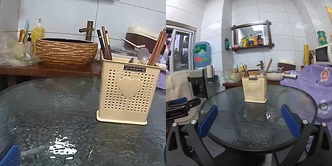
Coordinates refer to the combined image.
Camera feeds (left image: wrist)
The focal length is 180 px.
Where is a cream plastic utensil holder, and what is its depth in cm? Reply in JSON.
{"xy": [127, 92], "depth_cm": 42.4}
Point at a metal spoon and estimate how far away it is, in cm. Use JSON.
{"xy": [143, 55], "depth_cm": 45.5}
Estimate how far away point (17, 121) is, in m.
0.398
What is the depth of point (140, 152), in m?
0.341
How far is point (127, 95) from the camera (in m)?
0.427
